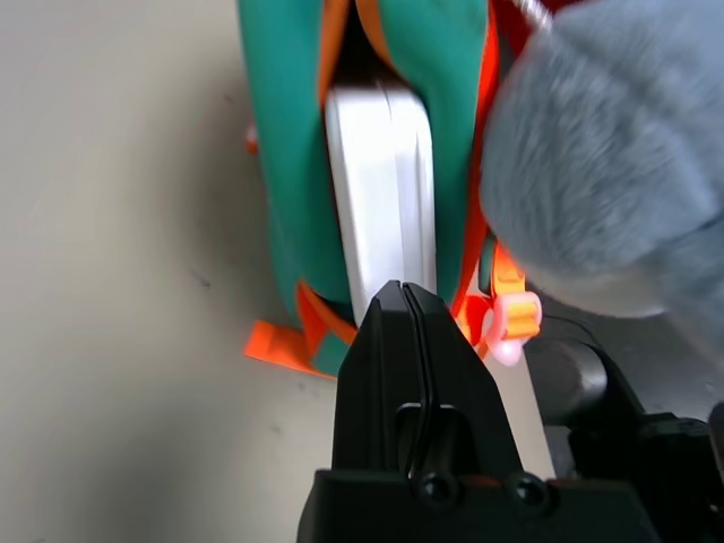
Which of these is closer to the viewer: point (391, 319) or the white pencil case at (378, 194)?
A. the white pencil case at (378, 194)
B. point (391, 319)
B
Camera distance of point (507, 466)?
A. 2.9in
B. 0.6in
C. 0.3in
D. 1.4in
A
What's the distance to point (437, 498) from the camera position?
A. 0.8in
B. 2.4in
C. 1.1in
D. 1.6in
B
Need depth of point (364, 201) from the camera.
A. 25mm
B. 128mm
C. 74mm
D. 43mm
B
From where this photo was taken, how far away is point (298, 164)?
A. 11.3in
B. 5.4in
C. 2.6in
B
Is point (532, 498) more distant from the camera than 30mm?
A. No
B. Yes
B
